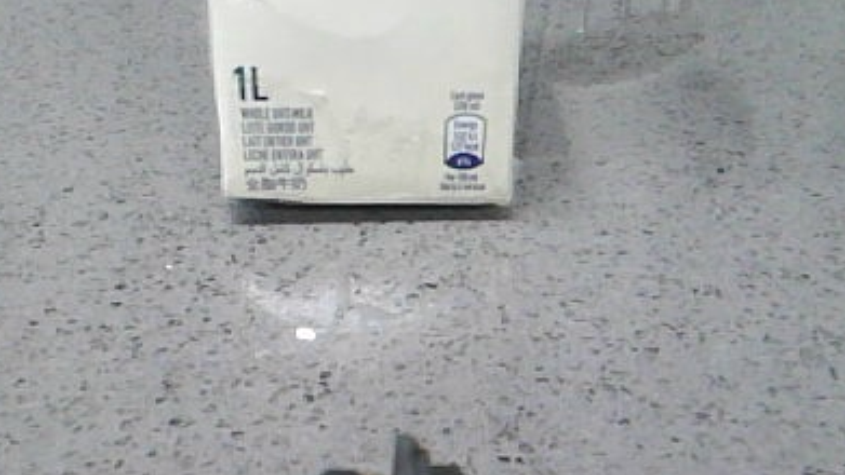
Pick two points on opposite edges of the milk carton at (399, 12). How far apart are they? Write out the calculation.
Real span: about 7.2 cm
Edge pixels: (210, 12), (521, 12)
Apparent span = 521 - 210 = 311 px
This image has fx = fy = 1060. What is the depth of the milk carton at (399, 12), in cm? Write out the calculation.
Depth = focal length * real span / apparent span = 1060 * 7.2 / 311 = 24.5 cm
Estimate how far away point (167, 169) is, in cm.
30.2
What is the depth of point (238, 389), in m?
0.217
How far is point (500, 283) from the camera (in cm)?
25.0
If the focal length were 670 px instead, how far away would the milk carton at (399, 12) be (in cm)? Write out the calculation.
Depth = focal length * real span / apparent span = 670 * 7.2 / 311 = 15.5 cm
